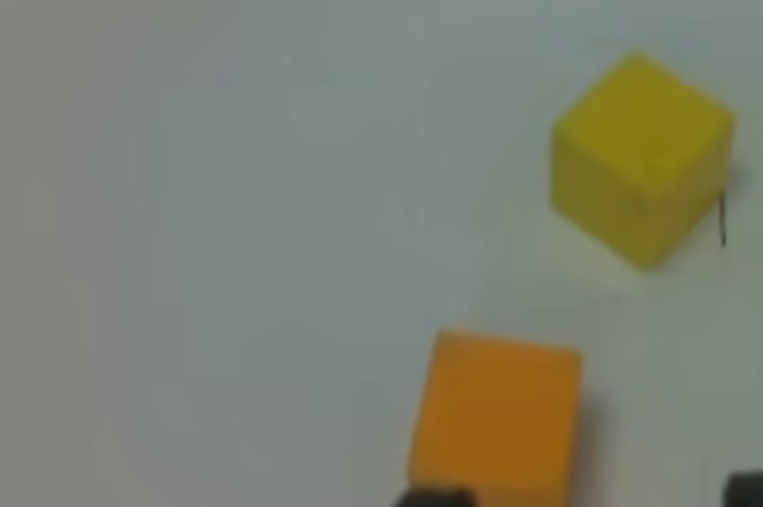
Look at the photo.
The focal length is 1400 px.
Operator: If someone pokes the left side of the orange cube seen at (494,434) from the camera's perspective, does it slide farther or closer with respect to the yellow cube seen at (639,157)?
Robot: closer
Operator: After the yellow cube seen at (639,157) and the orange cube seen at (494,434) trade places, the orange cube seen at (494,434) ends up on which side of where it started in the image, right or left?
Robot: right
